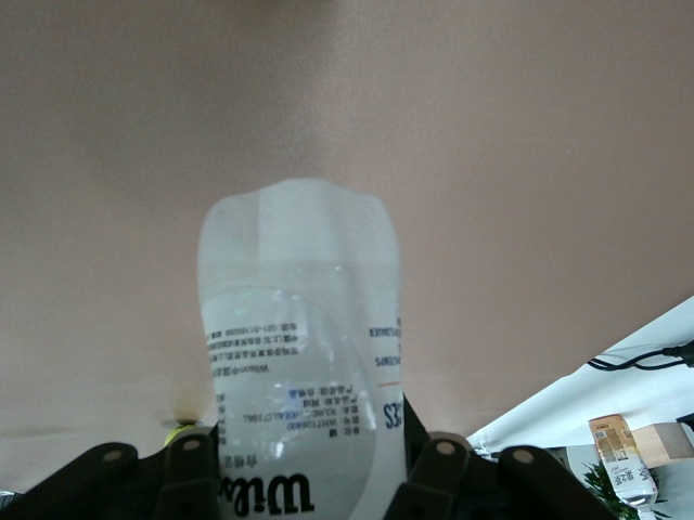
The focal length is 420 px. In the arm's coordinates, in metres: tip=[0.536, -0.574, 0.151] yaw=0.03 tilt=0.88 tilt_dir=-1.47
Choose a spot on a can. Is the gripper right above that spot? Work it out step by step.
Can: at (301, 402)
Going straight down, the gripper lands at: (305, 150)
Error right in the image ≈ -0.001 m
Error up in the image ≈ 0.070 m (measured in the arm's xy plane; from this camera angle, the point appears below the landing spot)
Image right, in the arm's axes = (cos(yaw), sin(yaw)) = (cos(0.03), sin(0.03)) = (1.000, 0.030)
Image up, in the arm's axes = (-sin(yaw), cos(yaw)) = (-0.030, 1.000)
Move = error right × image right + error up × image up = -0.001 × (1.000, 0.030) + 0.070 × (-0.030, 1.000) = (-0.003, 0.070) m
Goal = tip + move = (0.536, -0.574) + (-0.003, 0.070) = (0.533, -0.504) m
Distance to move = √((-0.003)² + 0.070²) = 0.070 m
Lined up (within 0.02 m)? 0.070 ≥ 0.02, so no
